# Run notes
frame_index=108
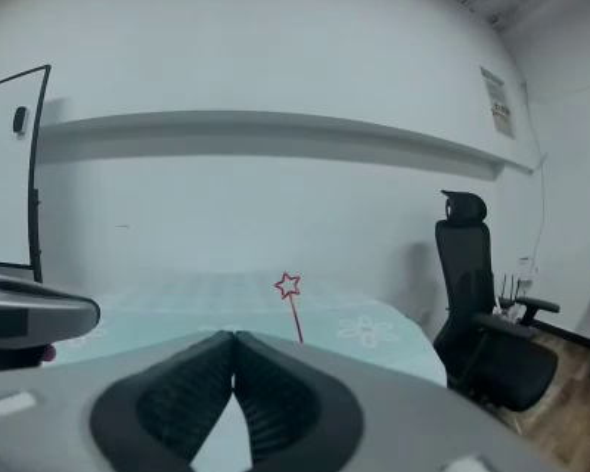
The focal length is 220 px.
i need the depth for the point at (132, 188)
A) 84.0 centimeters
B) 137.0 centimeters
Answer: A
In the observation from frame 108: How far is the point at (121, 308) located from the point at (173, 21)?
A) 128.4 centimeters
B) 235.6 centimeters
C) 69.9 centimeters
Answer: A
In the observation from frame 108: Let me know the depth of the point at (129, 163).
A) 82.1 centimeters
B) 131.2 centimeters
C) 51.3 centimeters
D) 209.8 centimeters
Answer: A
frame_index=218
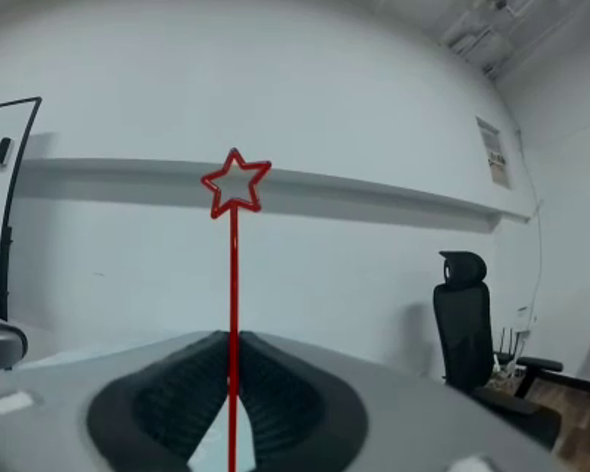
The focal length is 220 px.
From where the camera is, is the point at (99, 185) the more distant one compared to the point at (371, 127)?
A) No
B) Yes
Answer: A
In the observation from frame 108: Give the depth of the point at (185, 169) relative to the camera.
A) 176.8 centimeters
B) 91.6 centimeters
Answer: B
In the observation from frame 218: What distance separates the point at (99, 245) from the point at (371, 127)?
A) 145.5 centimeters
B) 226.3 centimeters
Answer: A
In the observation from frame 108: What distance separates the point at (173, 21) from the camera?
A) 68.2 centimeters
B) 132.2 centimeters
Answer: A
